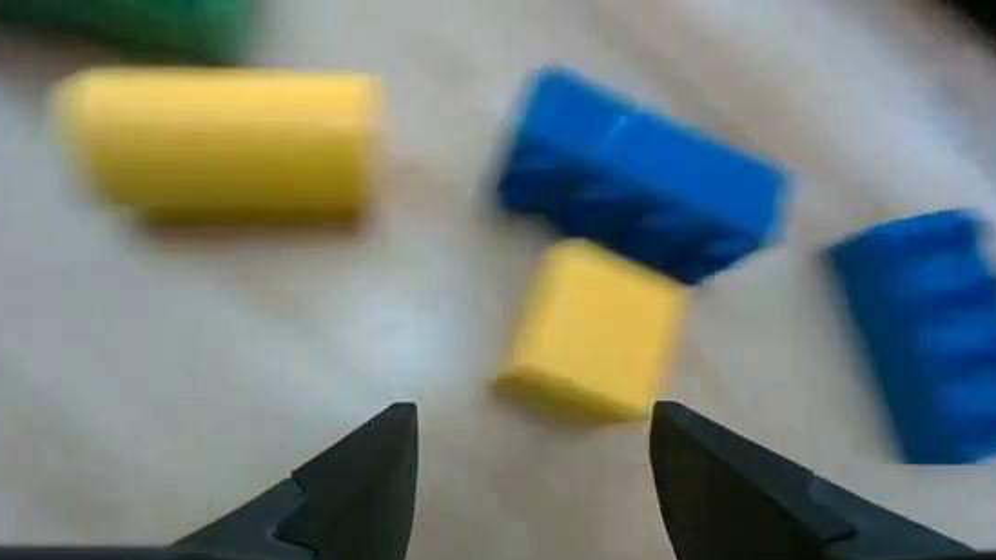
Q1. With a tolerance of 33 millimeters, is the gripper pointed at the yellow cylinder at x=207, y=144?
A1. nope

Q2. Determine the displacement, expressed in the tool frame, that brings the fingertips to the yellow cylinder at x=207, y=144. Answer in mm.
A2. left 66 millimeters; up 49 millimeters; forward 32 millimeters

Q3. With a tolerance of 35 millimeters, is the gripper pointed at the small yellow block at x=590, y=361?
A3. yep

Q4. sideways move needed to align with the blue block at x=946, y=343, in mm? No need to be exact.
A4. right 110 millimeters

